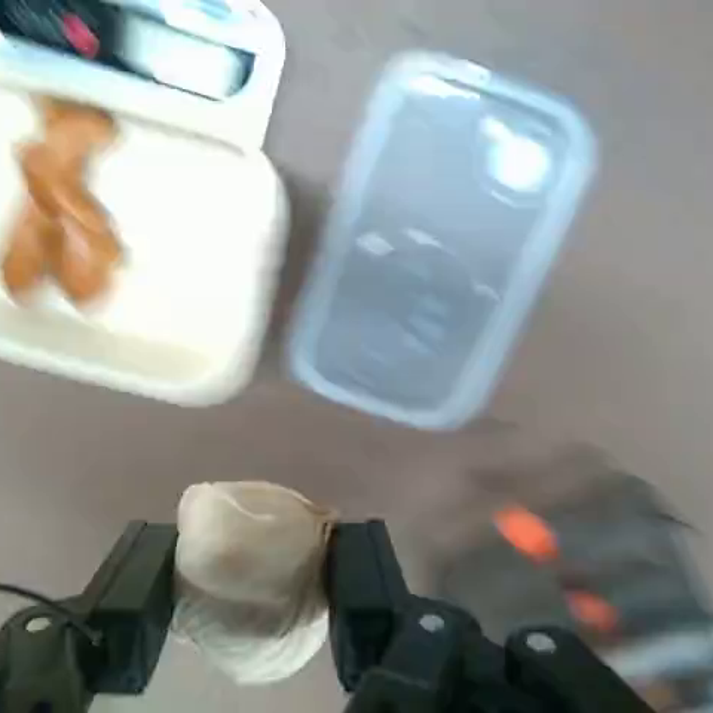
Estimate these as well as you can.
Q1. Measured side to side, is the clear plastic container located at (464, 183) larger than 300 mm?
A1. No

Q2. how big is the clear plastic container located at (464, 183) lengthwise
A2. 192 mm

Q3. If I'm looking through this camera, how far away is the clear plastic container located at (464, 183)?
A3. 301 mm

